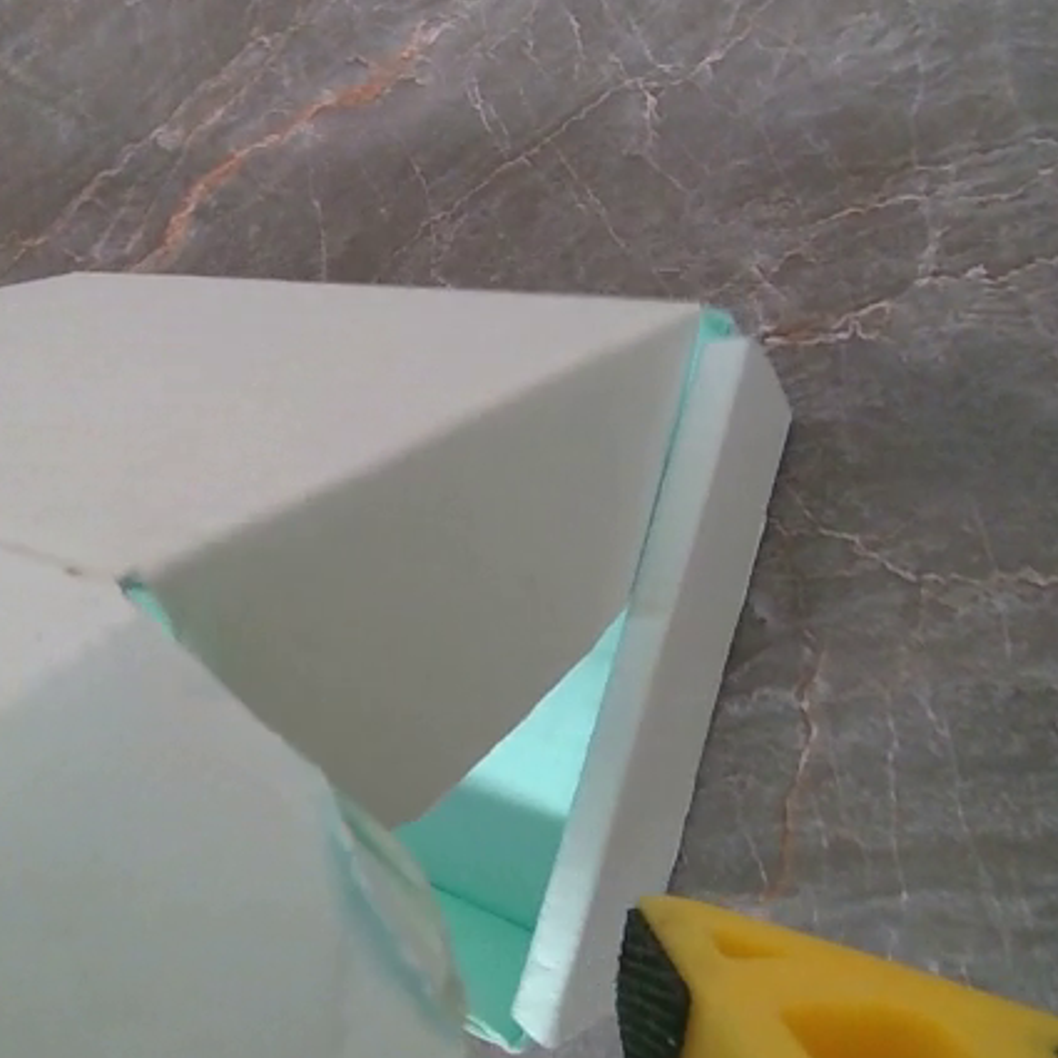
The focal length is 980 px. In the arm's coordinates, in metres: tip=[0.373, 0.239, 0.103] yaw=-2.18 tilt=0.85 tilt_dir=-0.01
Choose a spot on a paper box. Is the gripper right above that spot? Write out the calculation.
Paper box: at (382, 501)
Spot straight below the gripper: (627, 890)
Gap right in the picture ≈ 0.006 m, after correcting for the viewing angle (in raw pixels, the point is left of the landing spot)
Gap up in the picture ≈ 0.039 m
Picture right, in the arm's axes = (cos(yaw), sin(yaw)) = (cos(-2.18), sin(-2.18)) = (-0.572, -0.820)
Picture up, in the arm's axes = (-sin(yaw), cos(yaw)) = (0.820, -0.572)
Move = gap right × picture right + gap up × picture up = 0.006 × (-0.572, -0.820) + 0.039 × (0.820, -0.572) = (0.029, -0.027) m
Goal = tip + move = (0.373, 0.239) + (0.029, -0.027) = (0.402, 0.212) m
Distance to move = √(0.029² + (-0.027)²) = 0.040 m
Lined up (within 0.02 m)? 0.040 ≥ 0.02, so no
